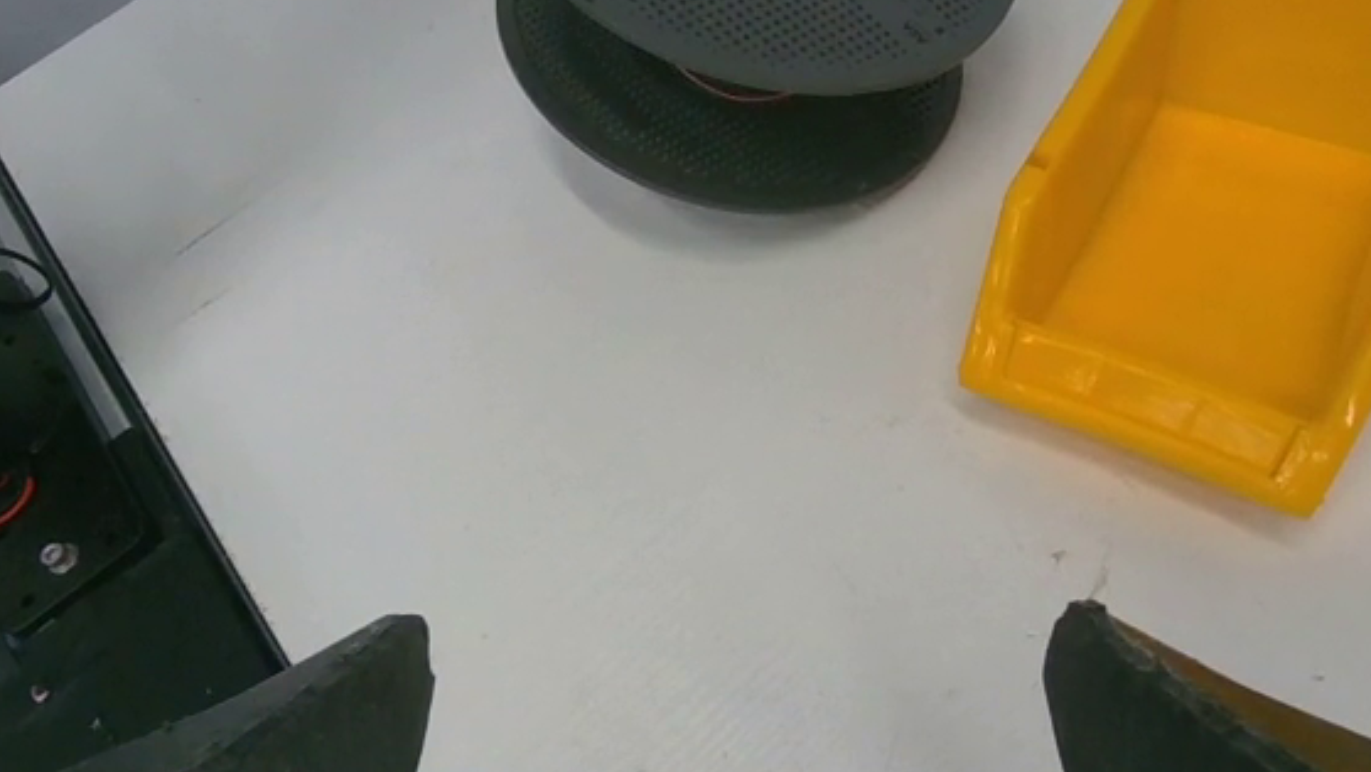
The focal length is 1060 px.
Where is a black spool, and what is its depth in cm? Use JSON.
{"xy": [740, 38], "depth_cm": 37.0}
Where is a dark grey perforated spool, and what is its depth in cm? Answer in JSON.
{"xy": [848, 6], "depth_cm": 38.4}
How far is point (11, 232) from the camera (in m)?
0.54
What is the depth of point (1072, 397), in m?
0.35
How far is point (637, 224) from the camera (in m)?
0.46
